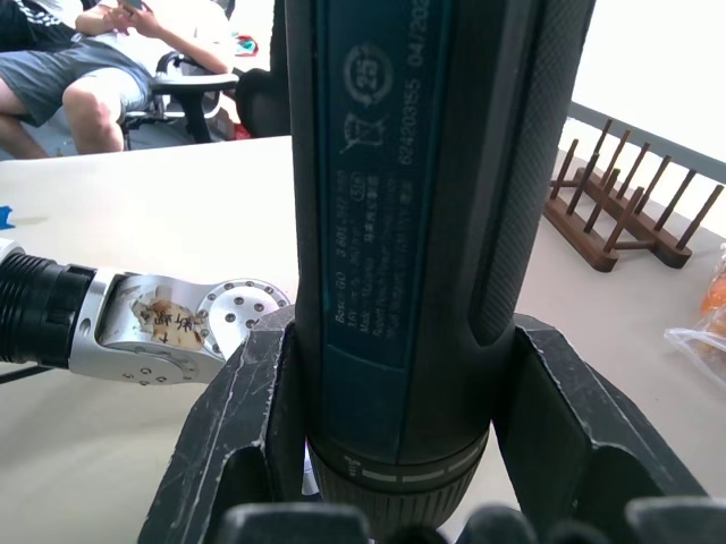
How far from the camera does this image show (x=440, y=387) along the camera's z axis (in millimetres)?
68

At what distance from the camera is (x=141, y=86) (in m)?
1.356

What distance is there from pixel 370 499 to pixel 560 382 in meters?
0.041

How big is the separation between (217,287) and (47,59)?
1.528 m

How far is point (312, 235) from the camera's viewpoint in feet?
0.204

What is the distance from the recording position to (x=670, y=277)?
0.475m

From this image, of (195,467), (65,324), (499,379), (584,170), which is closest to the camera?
(195,467)

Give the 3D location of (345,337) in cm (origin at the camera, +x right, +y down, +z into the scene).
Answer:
(-0.3, 1.0, 6.6)

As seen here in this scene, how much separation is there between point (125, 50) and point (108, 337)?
60.93 inches

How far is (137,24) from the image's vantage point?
139.4 centimetres

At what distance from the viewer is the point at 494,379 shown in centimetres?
7.4

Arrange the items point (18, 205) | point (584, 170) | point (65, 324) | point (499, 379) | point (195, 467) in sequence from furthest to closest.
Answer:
1. point (584, 170)
2. point (18, 205)
3. point (65, 324)
4. point (499, 379)
5. point (195, 467)

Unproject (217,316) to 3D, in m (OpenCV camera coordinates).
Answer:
(-0.079, 0.024, 0.240)

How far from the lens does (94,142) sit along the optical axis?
3.964 feet

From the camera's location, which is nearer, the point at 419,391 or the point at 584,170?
the point at 419,391

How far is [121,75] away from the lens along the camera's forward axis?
130.5cm

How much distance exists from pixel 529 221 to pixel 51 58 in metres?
1.723

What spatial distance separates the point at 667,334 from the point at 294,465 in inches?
15.42

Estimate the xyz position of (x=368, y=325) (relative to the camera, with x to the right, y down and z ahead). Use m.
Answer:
(0.001, 0.008, 0.064)

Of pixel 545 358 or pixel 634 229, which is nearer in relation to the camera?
pixel 545 358

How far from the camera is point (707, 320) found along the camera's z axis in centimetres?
39.2

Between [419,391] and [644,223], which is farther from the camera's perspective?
[644,223]

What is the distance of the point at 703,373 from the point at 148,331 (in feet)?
1.379
